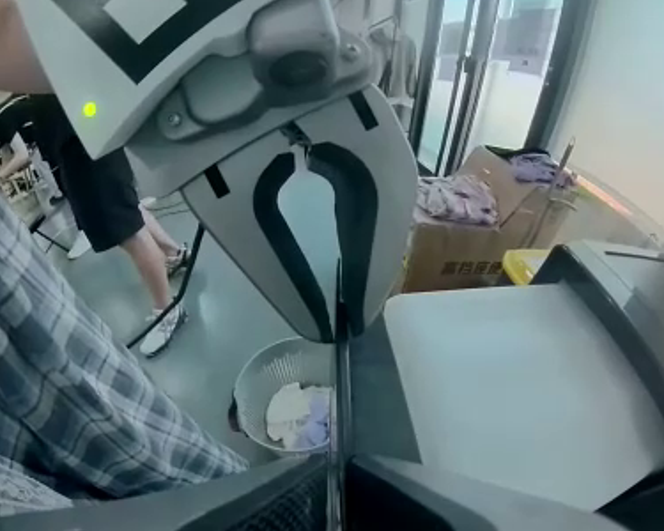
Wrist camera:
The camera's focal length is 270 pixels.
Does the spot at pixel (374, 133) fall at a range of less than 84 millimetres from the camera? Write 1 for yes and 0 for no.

0

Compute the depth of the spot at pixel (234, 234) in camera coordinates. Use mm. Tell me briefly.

The distance from the camera to the spot at pixel (234, 234) is 134 millimetres.

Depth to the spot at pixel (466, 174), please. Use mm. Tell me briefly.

Measured from the camera, the spot at pixel (466, 174) is 1241 millimetres away.

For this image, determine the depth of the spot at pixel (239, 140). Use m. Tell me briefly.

Relative to the camera, the spot at pixel (239, 140) sits at a depth of 0.124 metres.

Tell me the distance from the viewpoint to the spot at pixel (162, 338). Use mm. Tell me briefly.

Seen from the camera, the spot at pixel (162, 338) lies at a depth of 1210 millimetres.

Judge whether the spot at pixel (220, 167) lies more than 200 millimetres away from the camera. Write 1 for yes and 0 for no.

0

